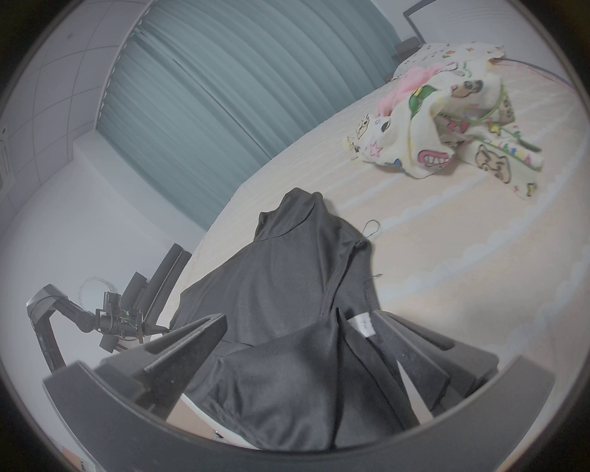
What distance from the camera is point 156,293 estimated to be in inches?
56.16

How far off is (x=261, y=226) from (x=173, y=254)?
207.3cm

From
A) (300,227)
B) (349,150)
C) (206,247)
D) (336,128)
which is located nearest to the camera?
(300,227)

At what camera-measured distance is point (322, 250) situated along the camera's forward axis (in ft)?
0.62

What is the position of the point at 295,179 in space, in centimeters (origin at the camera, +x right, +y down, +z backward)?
(0.1, -17.5, -47.3)

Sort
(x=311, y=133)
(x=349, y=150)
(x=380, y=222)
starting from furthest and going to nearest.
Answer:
(x=311, y=133), (x=349, y=150), (x=380, y=222)

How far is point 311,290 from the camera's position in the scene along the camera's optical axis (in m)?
0.18

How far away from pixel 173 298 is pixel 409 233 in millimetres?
867

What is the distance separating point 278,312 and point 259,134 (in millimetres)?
1637

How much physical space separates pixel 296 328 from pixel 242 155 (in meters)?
1.77

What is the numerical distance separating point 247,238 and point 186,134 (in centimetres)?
181.8

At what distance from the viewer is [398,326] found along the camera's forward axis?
2.61 inches

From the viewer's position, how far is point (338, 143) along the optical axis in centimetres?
45.0

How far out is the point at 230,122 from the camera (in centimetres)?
130.0

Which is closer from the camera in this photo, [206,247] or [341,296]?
[341,296]

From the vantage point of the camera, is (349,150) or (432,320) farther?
(349,150)

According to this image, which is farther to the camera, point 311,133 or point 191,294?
point 311,133

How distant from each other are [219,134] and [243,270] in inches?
67.12

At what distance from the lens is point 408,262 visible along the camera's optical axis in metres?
0.13

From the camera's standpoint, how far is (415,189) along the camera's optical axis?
168 millimetres

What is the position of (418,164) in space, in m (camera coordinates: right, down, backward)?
(0.156, -0.091, -0.160)

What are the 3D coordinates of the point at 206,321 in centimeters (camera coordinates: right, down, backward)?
(-4.8, 4.6, -7.4)

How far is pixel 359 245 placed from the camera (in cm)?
16.4
